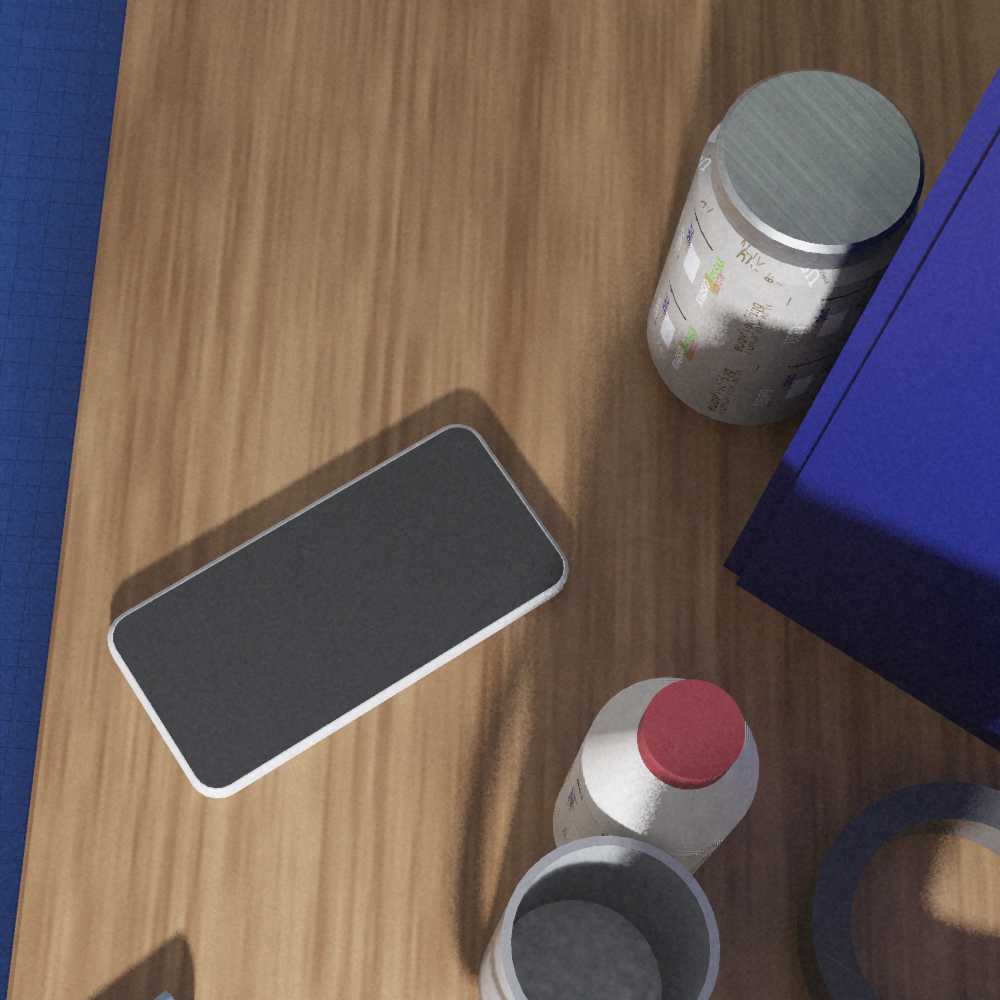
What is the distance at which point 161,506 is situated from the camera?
0.754 m

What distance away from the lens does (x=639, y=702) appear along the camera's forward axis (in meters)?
0.629

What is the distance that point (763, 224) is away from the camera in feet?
2.151

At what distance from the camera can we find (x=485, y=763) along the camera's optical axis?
730 mm

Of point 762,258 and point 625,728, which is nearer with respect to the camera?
point 625,728

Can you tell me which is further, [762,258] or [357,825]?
[357,825]

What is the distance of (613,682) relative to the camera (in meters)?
0.744

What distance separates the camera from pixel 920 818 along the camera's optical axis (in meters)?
0.710

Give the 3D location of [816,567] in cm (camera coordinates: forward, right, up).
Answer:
(70.9, 10.9, -2.3)

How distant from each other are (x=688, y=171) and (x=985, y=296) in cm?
31.7

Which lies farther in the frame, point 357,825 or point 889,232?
point 357,825

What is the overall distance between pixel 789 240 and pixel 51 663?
297 millimetres

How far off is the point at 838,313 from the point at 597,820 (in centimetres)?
19.0

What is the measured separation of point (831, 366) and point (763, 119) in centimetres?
11.7

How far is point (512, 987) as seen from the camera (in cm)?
60.6

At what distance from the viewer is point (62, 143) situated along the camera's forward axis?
1.641m

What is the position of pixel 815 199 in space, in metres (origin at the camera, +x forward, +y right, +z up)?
(0.660, 0.101, 0.096)

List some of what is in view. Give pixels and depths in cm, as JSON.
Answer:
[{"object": "phone", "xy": [336, 609], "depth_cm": 73.7}, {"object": "bottle", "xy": [662, 770], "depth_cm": 59.8}]
